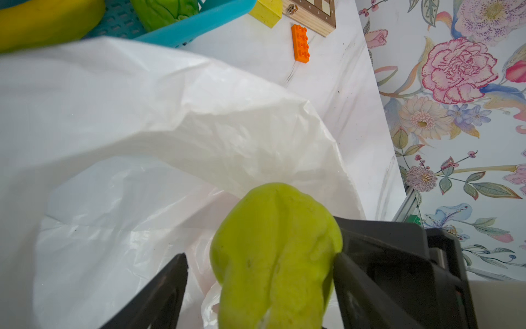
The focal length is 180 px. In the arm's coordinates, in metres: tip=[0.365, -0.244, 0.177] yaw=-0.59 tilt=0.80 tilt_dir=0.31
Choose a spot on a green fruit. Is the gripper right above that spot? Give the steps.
Green fruit: at (276, 250)
Where the gripper would land: (258, 266)
Gap right in the image: about -0.001 m
Gap up in the image: about 0.012 m
Image right, in the arm's axes = (cos(yaw), sin(yaw)) = (cos(-0.59), sin(-0.59)) = (0.831, -0.556)
Image up, in the arm's axes = (-sin(yaw), cos(yaw)) = (0.556, 0.831)
Move = gap right * image right + gap up * image up = -0.001 * (0.831, -0.556) + 0.012 * (0.556, 0.831) = (0.006, 0.011) m
Target = tip + move = (0.365, -0.244) + (0.006, 0.011) = (0.371, -0.233) m
Distance to move = sqrt(0.006^2 + 0.011^2) = 0.013 m
Lined up (within 0.02 m)? 0.013 < 0.02, so yes
